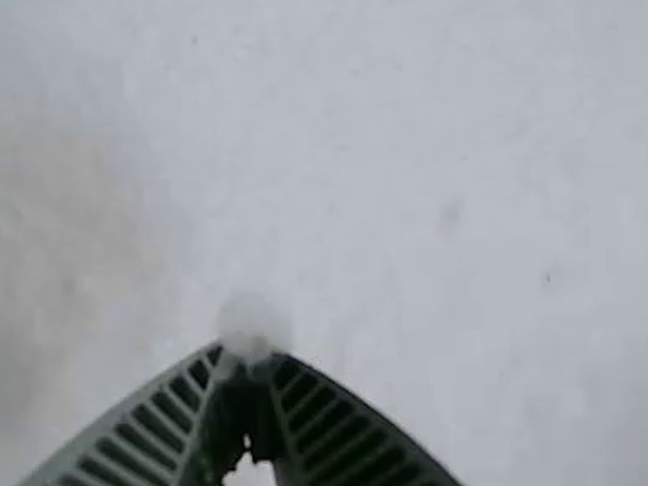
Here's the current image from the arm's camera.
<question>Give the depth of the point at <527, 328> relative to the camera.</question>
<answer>18.7 cm</answer>
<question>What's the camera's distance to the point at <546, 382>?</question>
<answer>18.6 cm</answer>
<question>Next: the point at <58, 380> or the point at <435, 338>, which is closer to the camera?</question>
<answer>the point at <58, 380></answer>
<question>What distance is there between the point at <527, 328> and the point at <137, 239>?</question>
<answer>9.5 cm</answer>
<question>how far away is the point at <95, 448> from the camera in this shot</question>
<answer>9.6 cm</answer>
